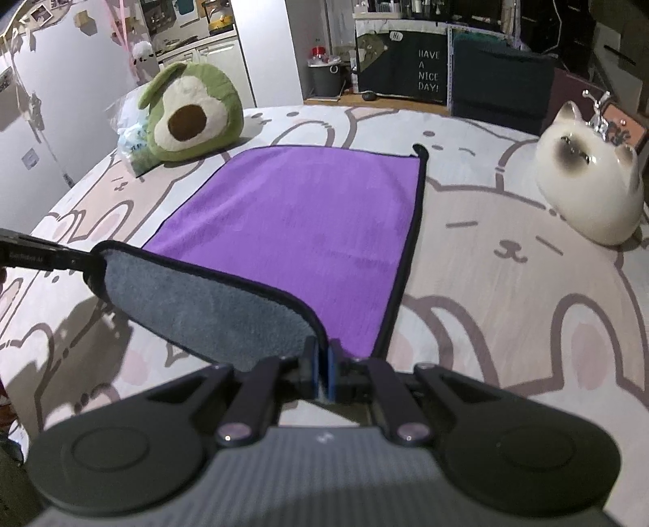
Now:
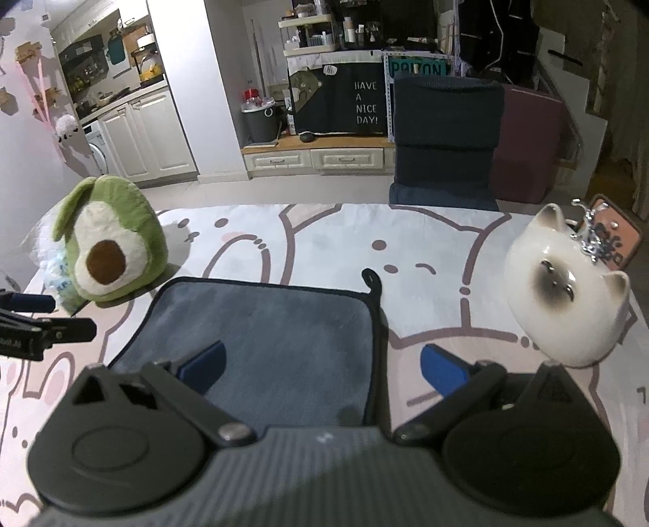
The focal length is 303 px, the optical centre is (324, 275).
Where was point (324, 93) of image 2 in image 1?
[389, 57]
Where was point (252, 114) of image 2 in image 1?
[318, 69]
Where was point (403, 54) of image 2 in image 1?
[466, 29]
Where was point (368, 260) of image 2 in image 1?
[419, 140]
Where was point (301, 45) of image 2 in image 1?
[370, 10]
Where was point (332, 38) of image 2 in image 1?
[399, 7]
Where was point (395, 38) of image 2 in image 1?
[460, 15]
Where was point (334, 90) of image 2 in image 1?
[399, 56]
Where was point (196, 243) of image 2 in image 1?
[268, 125]
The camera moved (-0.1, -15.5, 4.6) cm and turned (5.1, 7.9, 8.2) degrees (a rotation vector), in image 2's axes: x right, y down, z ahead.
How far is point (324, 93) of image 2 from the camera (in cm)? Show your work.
In image 1: (389, 57)
Lens distortion: too large to triangulate
Depth by eye ≈ 164.6 cm
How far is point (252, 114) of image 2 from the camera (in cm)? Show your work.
In image 1: (318, 69)
Lens distortion: too large to triangulate
Depth by eye ≈ 179.4 cm
